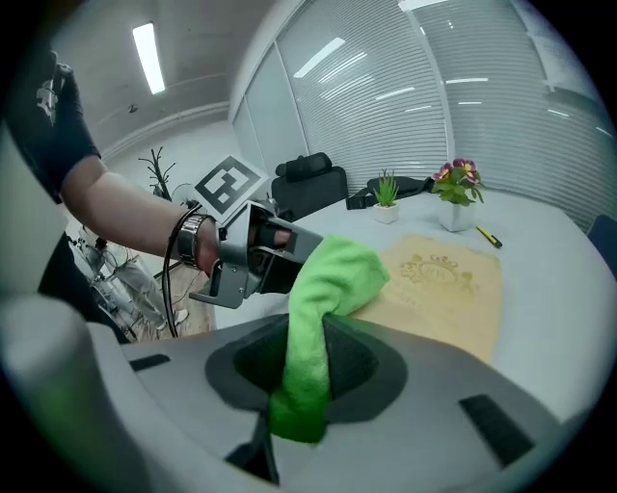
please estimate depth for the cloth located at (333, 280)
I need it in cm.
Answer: roughly 11.1 cm
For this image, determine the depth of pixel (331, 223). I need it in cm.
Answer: roughly 44.7 cm
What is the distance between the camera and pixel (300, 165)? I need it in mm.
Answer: roughly 1018 mm
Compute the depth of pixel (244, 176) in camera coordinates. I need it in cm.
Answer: roughly 12.6 cm
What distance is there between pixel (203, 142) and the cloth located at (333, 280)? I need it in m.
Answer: roughly 3.694 m
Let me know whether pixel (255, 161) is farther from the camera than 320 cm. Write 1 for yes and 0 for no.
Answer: 0
